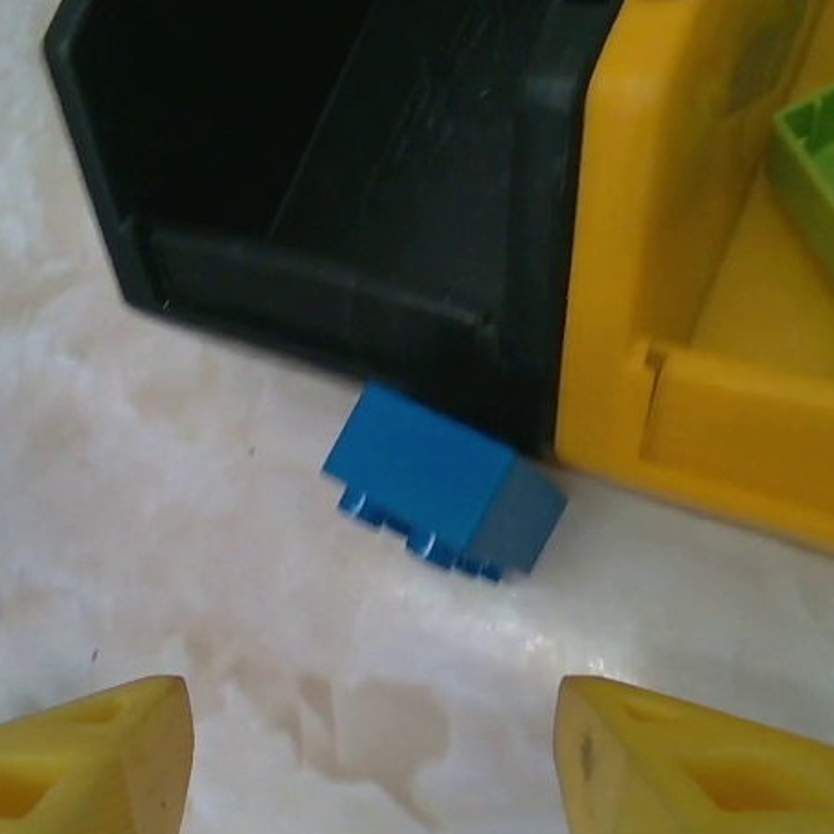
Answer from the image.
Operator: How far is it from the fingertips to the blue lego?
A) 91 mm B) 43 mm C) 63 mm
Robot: B) 43 mm
